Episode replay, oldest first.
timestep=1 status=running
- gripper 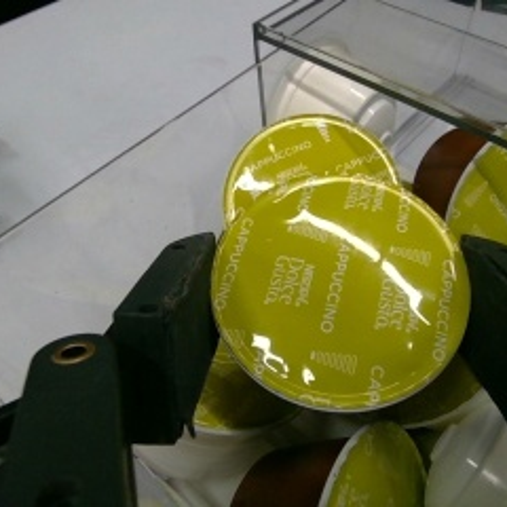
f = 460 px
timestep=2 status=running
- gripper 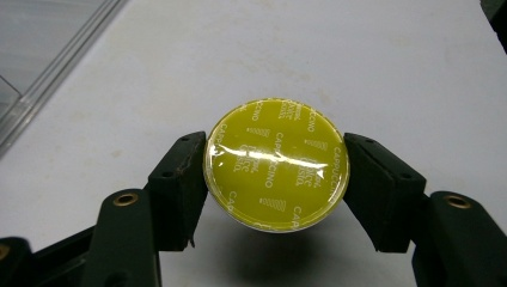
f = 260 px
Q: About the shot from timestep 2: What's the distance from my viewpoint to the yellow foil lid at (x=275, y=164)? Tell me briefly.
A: The depth is 0.081 m.
